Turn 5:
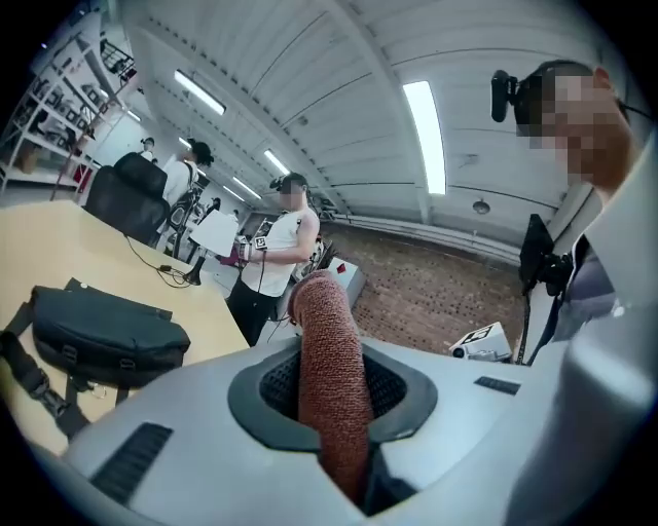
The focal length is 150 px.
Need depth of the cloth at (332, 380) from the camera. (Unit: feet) 0.2 feet
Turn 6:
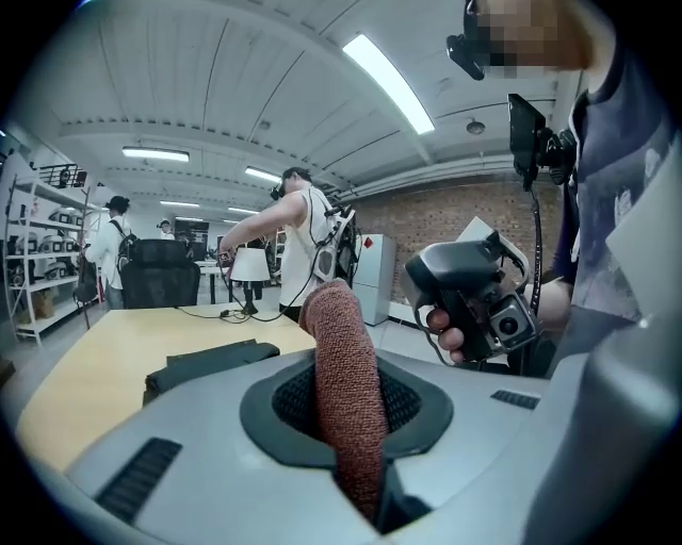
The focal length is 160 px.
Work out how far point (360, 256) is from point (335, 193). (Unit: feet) 6.0 feet
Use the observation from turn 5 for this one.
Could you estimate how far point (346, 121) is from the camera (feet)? 5.2 feet
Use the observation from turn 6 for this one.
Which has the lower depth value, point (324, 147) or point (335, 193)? point (324, 147)
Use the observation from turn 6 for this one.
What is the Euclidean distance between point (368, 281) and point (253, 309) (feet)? 6.4 feet
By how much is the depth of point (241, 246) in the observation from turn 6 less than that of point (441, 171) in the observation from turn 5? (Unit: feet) 1.3 feet
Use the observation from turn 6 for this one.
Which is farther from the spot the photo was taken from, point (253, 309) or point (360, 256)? point (360, 256)
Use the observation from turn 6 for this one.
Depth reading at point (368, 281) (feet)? 8.4 feet
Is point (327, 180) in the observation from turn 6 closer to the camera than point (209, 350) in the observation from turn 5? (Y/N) N
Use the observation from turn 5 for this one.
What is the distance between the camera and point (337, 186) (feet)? 9.9 feet
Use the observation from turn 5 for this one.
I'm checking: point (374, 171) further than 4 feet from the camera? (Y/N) Y
